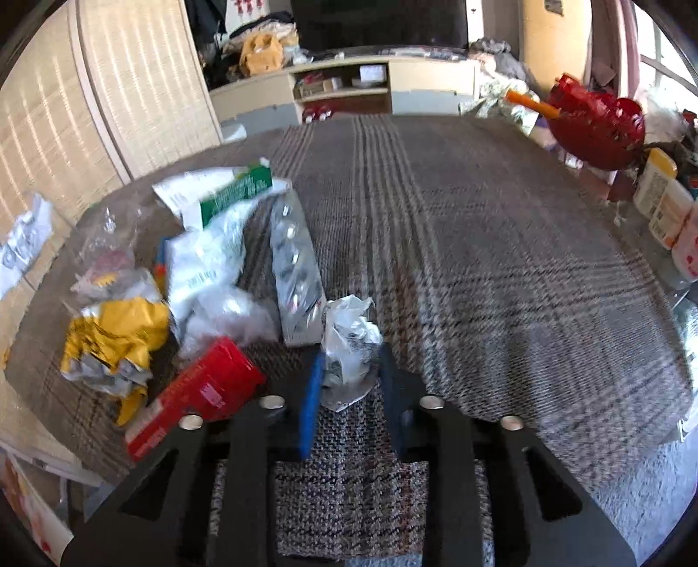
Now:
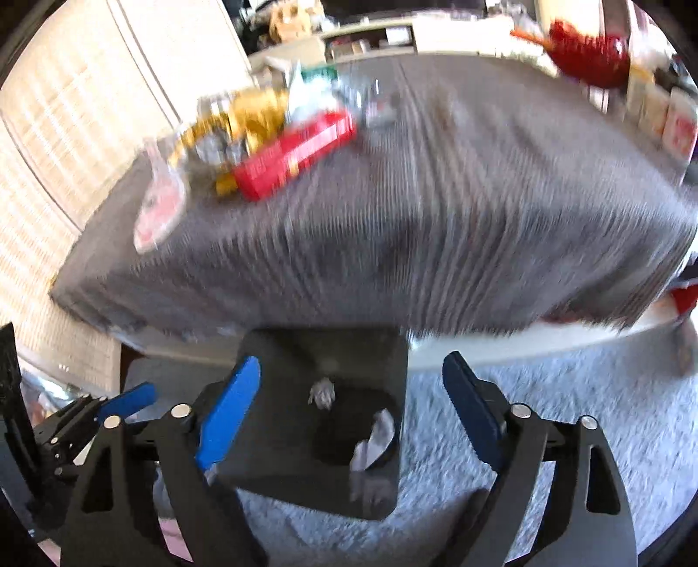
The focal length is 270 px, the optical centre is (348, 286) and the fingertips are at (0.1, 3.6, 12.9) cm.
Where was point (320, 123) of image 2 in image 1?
[203, 382]
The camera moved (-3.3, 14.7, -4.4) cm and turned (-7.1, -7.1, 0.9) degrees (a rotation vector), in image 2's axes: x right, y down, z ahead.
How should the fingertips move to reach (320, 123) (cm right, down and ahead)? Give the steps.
Same point in image 1: (203, 382)
Lens distortion: too large to triangulate
Estimated depth ≈ 16.3 cm
Right of the camera ≈ -2.0 cm
Down from the camera ≈ -11.4 cm
Offset = (right, down, depth) − fingertips = (-2.0, -11.4, 16.3) − (0.1, 3.6, 12.9) = (-2.1, -15.0, 3.4) cm
If I closed now, would that point be between the fingertips? no
